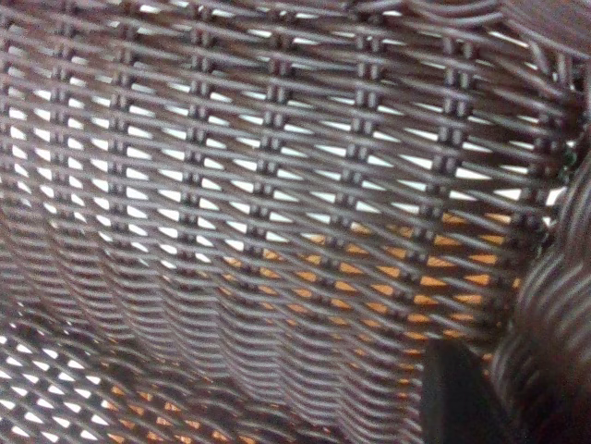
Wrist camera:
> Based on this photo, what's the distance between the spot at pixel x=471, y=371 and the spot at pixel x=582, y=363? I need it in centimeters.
2.8cm.
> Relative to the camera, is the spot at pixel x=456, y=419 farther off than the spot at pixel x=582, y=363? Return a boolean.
False
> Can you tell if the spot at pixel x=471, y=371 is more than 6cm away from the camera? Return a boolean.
True
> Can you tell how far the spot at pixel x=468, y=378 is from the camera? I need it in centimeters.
10.3cm.
